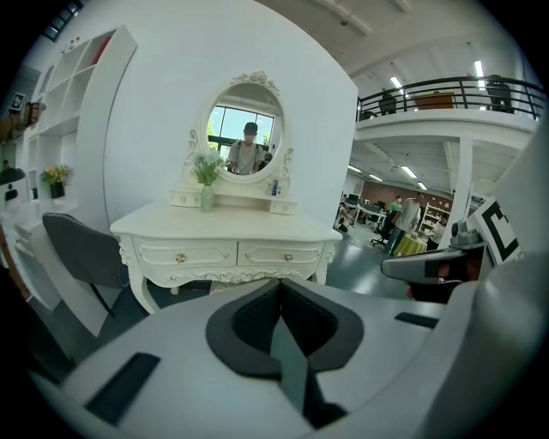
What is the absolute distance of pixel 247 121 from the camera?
0.670m

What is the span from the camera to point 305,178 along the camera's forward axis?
889 mm

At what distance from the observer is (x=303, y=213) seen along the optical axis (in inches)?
37.78

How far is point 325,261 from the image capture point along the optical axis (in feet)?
2.081

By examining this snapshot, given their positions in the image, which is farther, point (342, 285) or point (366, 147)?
point (366, 147)

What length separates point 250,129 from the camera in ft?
2.283

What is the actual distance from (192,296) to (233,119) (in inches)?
51.61

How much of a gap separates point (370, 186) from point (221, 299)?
764.4 centimetres

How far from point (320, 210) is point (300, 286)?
101.4 centimetres

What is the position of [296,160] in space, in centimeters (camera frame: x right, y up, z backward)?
(13.7, 38.4, -81.9)

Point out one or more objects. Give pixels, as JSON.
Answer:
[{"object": "grey chair", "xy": [82, 253]}, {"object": "white shelf", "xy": [75, 116]}, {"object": "oval mirror", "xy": [245, 129]}]

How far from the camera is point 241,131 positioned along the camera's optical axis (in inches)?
26.83

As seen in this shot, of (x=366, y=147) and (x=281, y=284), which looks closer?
(x=281, y=284)

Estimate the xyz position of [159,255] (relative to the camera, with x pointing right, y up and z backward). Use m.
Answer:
(-0.398, -0.127, -0.345)

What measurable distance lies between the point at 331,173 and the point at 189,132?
3.342ft

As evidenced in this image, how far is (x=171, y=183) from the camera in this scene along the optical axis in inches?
23.85

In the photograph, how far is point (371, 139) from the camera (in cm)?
246.8

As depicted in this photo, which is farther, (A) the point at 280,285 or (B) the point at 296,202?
(B) the point at 296,202
